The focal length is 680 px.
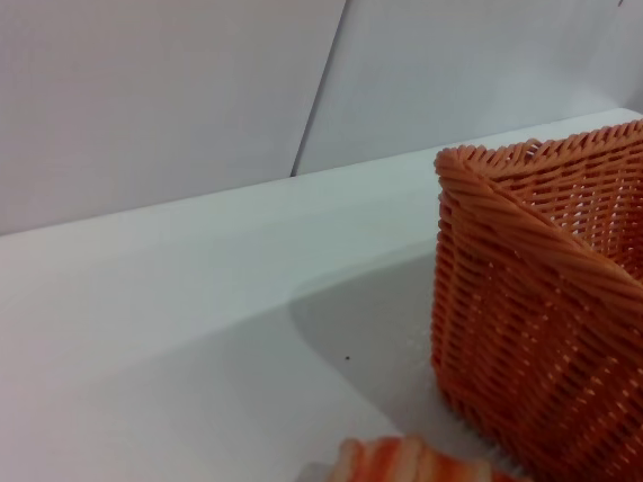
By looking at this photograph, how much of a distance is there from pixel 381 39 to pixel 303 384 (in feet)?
0.588

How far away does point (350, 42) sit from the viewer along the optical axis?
0.318m

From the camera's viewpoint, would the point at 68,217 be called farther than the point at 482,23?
No

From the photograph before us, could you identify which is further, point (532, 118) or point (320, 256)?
point (532, 118)

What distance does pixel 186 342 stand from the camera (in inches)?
9.22

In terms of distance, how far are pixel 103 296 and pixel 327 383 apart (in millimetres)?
84

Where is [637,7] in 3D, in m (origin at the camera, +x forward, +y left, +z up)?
(0.504, -0.230, 0.170)

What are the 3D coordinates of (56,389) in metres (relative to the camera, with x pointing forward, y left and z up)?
(0.204, 0.078, -0.044)

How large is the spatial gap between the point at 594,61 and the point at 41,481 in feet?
1.536

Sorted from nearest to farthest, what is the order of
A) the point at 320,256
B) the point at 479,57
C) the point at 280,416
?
the point at 280,416, the point at 320,256, the point at 479,57

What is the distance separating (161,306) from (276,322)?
4.2cm

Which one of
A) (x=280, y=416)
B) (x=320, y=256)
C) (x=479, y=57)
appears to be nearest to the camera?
(x=280, y=416)

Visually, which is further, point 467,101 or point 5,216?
point 467,101

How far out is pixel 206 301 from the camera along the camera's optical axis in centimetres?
25.5

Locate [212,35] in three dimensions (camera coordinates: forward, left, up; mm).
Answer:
(263, 41, 78)

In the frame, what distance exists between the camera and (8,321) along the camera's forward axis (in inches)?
8.68

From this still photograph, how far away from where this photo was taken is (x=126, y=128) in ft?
0.860

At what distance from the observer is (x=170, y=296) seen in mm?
252

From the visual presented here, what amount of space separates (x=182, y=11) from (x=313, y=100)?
0.091m

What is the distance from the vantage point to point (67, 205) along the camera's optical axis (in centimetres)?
26.5

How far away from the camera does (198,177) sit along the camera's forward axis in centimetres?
30.5

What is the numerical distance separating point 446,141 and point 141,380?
28.0 cm

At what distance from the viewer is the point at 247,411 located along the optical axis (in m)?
0.217
